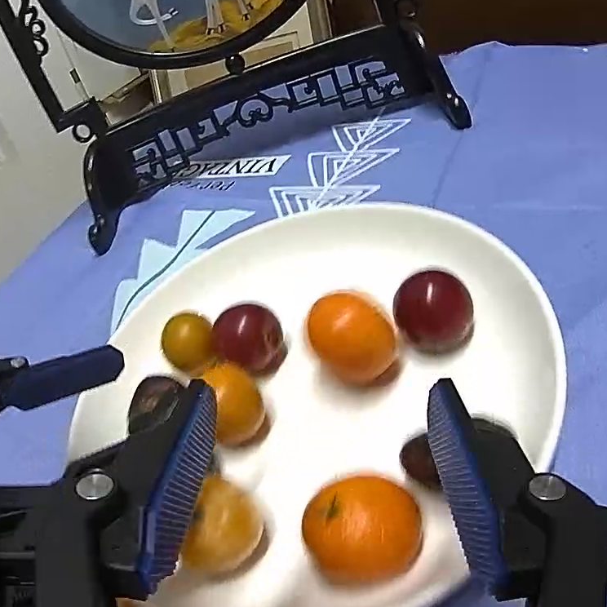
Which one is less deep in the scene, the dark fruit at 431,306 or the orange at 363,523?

The orange

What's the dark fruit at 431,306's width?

3.7cm

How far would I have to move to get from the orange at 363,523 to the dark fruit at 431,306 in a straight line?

11.0cm

